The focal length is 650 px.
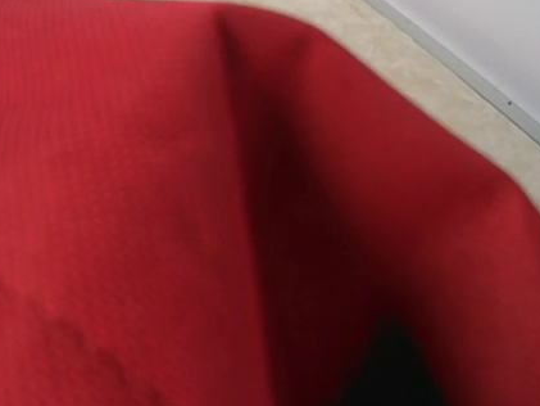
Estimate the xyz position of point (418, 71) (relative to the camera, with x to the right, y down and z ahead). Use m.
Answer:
(0.139, -0.121, 0.593)

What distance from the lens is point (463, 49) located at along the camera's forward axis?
60.9 cm

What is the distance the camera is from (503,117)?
57.6cm

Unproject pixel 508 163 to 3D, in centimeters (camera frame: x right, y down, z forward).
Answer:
(20.6, -3.3, 54.7)

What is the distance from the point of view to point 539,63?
550 mm

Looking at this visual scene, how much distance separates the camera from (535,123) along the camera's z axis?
580 millimetres

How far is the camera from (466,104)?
57.8 cm

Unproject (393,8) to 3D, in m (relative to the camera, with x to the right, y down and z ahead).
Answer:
(0.125, -0.196, 0.640)

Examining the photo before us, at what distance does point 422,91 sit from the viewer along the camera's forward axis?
581mm

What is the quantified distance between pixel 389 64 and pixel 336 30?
6.2cm

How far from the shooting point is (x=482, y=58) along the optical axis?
59.8cm

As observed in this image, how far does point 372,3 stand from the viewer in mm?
641

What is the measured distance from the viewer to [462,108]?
0.57 m
